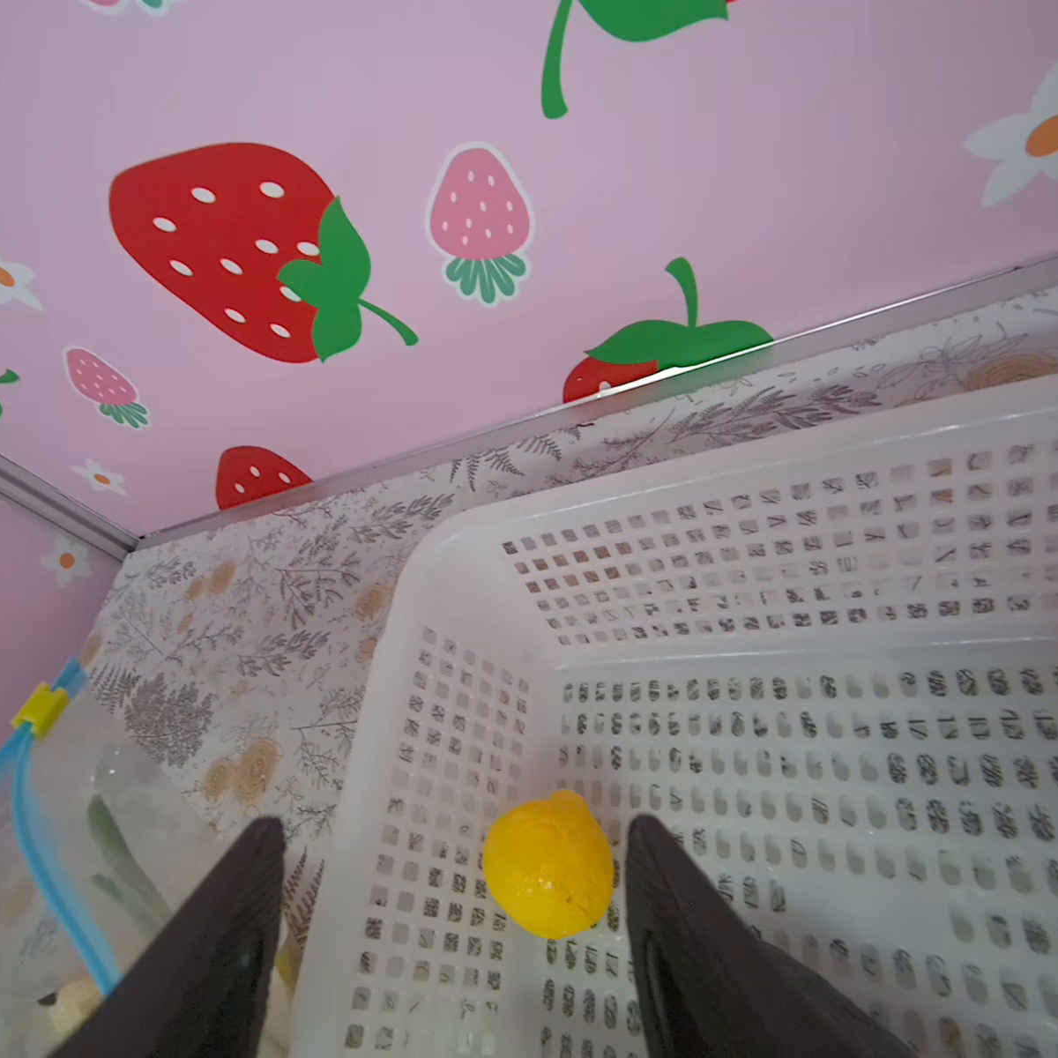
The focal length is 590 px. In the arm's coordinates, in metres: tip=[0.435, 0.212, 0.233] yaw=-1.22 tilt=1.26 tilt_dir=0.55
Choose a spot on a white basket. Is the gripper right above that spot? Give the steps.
White basket: at (442, 733)
Spot straight below the gripper: (741, 985)
Offset right in the image: about -0.093 m
Offset up in the image: about 0.092 m
Image right, in the arm's axes = (cos(yaw), sin(yaw)) = (cos(-1.22), sin(-1.22)) = (0.344, -0.939)
Image up, in the arm's axes = (-sin(yaw), cos(yaw)) = (0.939, 0.344)
Move = offset right * image right + offset up * image up = -0.093 * (0.344, -0.939) + 0.092 * (0.939, 0.344) = (0.054, 0.119) m
Goal = tip + move = (0.435, 0.212) + (0.054, 0.119) = (0.489, 0.331) m
Distance to move = sqrt(0.054^2 + 0.119^2) = 0.131 m
Lined up (within 0.02 m)? 0.131 >= 0.02, so no
